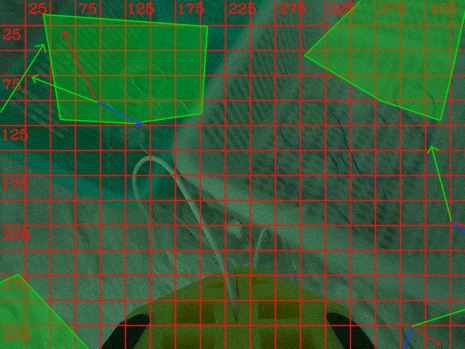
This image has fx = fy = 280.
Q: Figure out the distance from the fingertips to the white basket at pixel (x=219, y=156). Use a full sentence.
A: Measured at the fingertips, my distance to the white basket at pixel (x=219, y=156) is 21.4 cm.
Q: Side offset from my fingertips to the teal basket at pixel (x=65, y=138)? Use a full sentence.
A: With respect to the gripper tips, the lateral displacement of the teal basket at pixel (x=65, y=138) is 24.4 cm to the left.
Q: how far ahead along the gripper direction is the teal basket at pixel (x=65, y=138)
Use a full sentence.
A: Projected onto the approach axis, the distance from the fingertips to the teal basket at pixel (x=65, y=138) comes to 32.5 cm.
